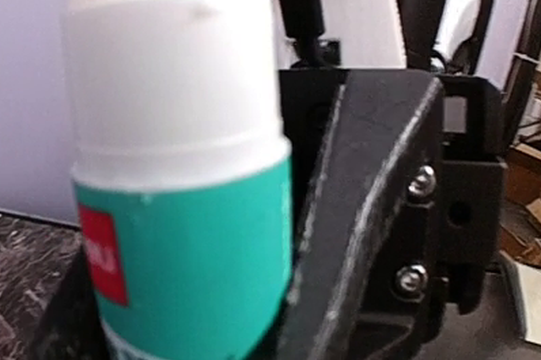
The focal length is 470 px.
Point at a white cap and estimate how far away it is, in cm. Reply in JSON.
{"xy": [169, 19], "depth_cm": 3.8}
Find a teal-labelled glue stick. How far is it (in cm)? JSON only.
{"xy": [181, 169], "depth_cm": 4.1}
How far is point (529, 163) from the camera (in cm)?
284.5
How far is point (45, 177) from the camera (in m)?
0.682
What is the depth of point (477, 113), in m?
0.099
